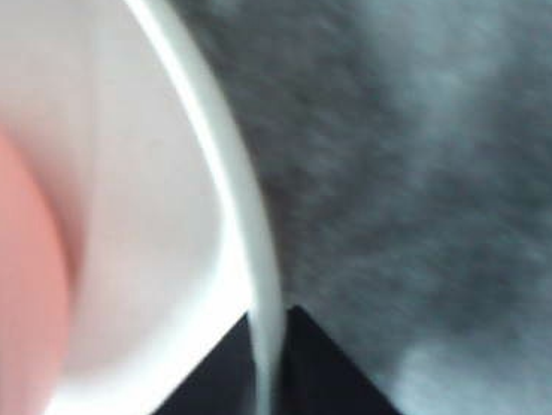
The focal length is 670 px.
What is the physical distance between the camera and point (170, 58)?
0.118 meters

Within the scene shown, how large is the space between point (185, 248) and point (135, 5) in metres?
0.045

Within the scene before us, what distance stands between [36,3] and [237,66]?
4.1cm

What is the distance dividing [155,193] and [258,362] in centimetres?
3.8

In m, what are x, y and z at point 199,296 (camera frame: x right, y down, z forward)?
(-0.014, 0.017, 0.128)

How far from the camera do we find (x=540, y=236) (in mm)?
107

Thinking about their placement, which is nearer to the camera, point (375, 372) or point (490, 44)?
point (490, 44)

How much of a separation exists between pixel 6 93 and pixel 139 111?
0.112 ft

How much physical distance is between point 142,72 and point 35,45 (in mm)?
26

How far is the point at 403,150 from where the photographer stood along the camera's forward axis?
0.380ft

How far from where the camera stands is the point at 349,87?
118 millimetres

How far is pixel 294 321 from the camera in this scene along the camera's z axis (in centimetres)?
11.6

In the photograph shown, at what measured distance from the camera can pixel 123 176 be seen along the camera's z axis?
129mm

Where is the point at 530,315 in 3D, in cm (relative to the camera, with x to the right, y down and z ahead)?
(4.1, 1.7, 11.1)

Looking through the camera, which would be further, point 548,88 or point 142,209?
point 142,209

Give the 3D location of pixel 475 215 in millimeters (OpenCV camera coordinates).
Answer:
(33, 1, 112)

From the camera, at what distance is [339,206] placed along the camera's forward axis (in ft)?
0.408

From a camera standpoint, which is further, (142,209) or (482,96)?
(142,209)

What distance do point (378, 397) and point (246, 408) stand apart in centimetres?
1.9

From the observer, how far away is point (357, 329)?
128 mm

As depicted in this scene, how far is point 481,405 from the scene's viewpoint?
119 mm
